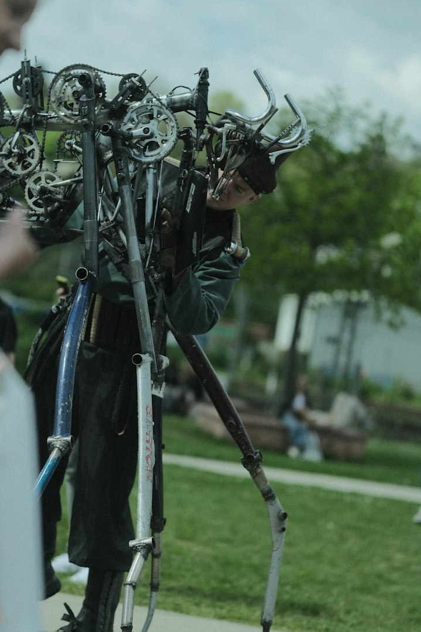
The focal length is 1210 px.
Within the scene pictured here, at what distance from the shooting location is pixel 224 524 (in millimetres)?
11408

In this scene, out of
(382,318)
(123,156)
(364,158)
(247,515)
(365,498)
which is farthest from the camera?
(382,318)

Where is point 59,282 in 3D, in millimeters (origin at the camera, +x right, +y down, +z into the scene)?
(-961, -212, 7665)

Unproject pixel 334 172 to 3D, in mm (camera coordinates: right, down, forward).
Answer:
(2686, -3110, 26234)

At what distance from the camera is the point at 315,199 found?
25872 millimetres

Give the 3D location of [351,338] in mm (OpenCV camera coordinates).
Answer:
(3446, 557, 29558)

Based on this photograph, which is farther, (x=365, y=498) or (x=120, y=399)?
(x=365, y=498)

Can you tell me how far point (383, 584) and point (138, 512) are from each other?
19.7 ft

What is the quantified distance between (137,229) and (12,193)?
54 centimetres

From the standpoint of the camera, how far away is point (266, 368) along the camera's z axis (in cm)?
4637

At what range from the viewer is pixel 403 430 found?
109 ft

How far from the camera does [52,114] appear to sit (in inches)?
164

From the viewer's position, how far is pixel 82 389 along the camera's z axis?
15.8 feet

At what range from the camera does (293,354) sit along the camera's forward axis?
2702 centimetres

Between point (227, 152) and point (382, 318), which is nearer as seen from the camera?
point (227, 152)

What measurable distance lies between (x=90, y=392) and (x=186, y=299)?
70 cm

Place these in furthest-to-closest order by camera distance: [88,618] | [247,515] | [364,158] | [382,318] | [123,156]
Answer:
[382,318]
[364,158]
[247,515]
[88,618]
[123,156]

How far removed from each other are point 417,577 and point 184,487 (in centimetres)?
406

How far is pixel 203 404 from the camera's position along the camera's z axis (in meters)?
26.7

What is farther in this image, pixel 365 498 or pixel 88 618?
pixel 365 498

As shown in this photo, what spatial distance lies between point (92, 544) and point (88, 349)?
773mm

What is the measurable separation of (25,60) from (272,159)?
100 cm

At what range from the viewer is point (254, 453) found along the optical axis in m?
4.95
